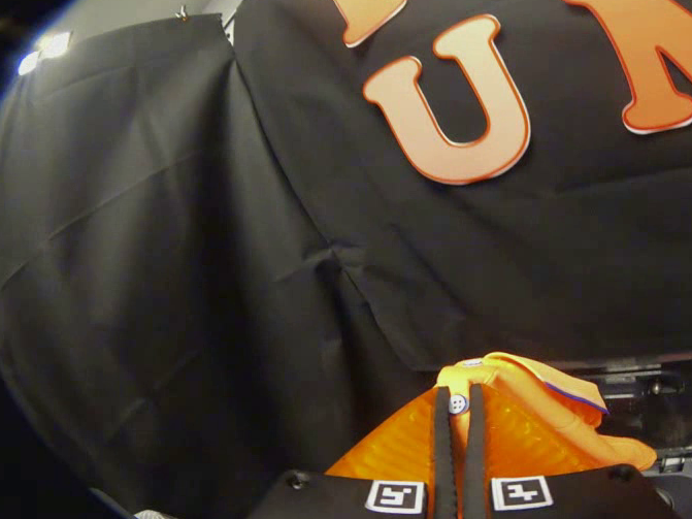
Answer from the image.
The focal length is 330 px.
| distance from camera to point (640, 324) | 464 mm |
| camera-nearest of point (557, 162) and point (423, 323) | Point (557, 162) |
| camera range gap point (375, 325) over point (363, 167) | 119 mm |
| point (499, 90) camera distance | 442 mm |
